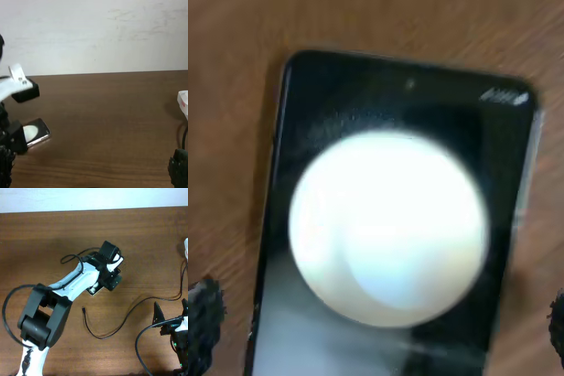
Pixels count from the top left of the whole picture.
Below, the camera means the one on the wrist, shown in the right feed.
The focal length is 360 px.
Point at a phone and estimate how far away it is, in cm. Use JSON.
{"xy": [480, 129], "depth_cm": 10.3}
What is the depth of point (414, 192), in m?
0.105
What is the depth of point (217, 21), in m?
0.112
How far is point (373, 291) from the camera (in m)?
0.110
